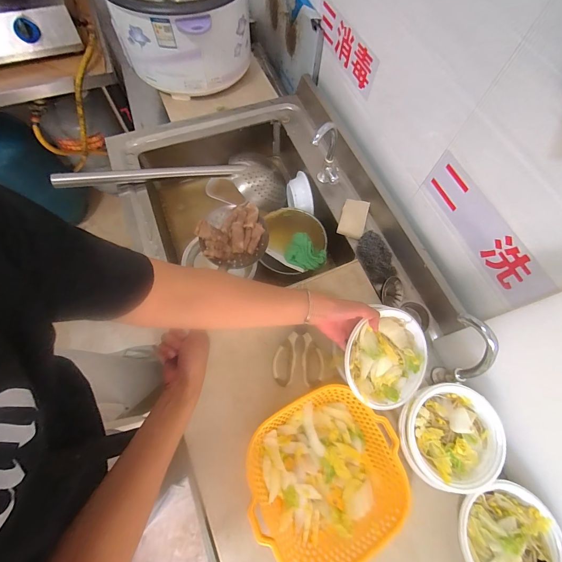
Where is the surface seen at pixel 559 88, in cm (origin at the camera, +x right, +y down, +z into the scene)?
(33.8, -23.4, 32.9)

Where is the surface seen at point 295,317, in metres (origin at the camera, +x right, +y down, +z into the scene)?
(0.023, 0.055, 0.457)

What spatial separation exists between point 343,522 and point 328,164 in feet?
2.332

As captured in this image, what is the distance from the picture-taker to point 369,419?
0.514m

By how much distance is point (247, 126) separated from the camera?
33.77 inches

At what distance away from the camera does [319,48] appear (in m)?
0.776

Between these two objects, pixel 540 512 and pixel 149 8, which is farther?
pixel 149 8

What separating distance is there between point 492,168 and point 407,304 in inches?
11.88

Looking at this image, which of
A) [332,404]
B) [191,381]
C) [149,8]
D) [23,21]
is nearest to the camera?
[191,381]

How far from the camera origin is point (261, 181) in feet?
2.646

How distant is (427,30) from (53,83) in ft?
3.661

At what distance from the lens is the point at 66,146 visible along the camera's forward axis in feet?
3.940

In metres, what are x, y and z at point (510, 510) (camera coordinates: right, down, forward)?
(0.371, 0.366, 0.482)

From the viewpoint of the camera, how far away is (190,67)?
0.769 m

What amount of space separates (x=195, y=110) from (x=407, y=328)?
0.833m

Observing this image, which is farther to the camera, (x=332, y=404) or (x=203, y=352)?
(x=332, y=404)

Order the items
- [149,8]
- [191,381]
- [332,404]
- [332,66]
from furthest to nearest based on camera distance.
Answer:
[332,66], [149,8], [332,404], [191,381]

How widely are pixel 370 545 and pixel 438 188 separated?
60.8cm

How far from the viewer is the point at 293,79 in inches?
38.43

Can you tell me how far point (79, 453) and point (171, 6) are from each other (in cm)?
89.0

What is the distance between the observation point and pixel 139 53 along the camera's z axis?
766mm

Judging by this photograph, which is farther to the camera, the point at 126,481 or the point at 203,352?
the point at 203,352

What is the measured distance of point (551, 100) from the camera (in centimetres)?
33.9
